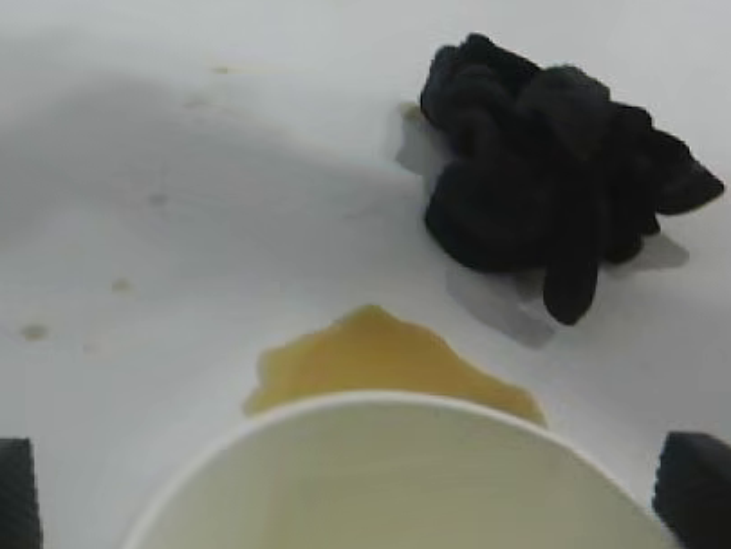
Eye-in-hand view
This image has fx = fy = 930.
Tell me how far into the scene the spot at (314,298) sits, measured from the camera.
About 9.7in from the camera.
Tell me the distance between the camera and the spot at (130,504).
Somewhere near 7.3in.
Find the distance between the spot at (329,488) and the camera.
It's about 5.0in away.
Which is farther from the spot the photo was taken from, the spot at (349,130) or the spot at (473,215)?
The spot at (349,130), by depth.
How far away from the viewer does the spot at (318,241) sit?
10.5in, roughly.
Estimate depth: the spot at (334,253).
Estimated at 10.4in.
Please give distance of the spot at (318,241) from the spot at (334,253).
0.3in or so.
